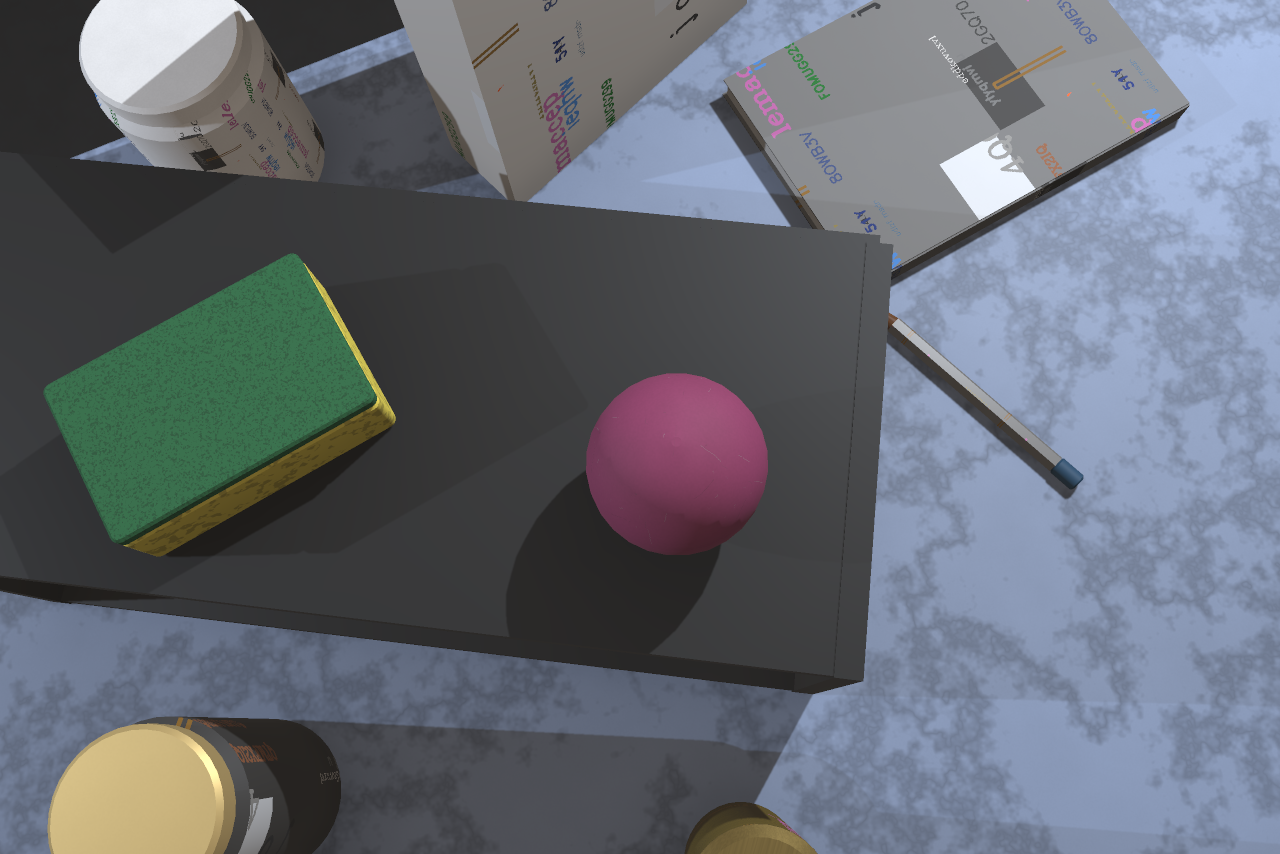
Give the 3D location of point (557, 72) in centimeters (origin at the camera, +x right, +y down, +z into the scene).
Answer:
(-3.9, -16.8, 53.3)

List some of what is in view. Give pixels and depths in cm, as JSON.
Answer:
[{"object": "book", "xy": [948, 113], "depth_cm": 59.7}, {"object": "ball", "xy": [677, 464], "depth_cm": 34.9}]

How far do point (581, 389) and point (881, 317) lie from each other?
0.116 m

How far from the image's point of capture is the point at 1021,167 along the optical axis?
0.588 m

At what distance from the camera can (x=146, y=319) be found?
0.433 metres

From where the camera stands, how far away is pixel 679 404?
356 millimetres

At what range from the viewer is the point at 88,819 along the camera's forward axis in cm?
39.8

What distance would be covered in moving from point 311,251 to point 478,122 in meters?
0.135

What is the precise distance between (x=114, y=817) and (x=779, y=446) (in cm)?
27.1

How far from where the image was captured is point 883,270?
1.400ft

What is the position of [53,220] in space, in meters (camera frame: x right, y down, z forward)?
(-0.232, -0.082, 0.445)

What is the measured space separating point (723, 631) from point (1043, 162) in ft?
1.109

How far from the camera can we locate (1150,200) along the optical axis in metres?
0.597

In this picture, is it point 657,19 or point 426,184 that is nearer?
point 657,19

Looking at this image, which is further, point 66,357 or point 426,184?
point 426,184

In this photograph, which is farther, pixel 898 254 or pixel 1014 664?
pixel 898 254

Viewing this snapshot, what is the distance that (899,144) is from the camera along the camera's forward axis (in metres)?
0.594

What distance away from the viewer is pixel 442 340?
0.426 meters
